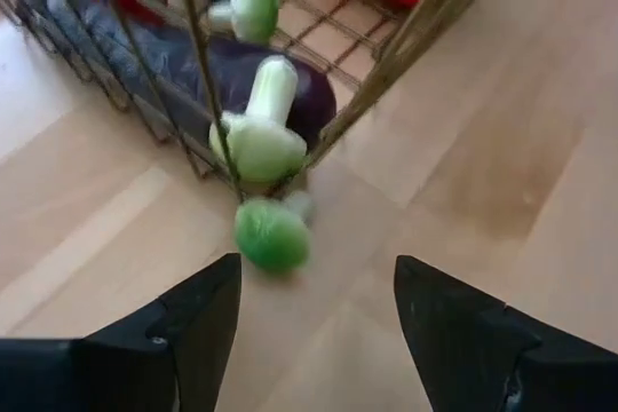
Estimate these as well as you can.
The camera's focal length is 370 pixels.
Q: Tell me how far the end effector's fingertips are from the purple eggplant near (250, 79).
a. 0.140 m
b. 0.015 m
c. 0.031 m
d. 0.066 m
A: d.
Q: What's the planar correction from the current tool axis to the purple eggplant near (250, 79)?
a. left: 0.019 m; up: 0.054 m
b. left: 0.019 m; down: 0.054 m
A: a.
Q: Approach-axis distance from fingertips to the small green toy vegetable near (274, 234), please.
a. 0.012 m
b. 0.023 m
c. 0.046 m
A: a.
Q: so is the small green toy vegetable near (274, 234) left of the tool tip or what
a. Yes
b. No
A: a.
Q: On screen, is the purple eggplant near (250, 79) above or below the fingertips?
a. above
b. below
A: a.
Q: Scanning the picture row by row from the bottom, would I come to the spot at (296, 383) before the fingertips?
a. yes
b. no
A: a.
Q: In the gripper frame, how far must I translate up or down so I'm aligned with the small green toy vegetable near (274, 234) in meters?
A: up: 0.008 m
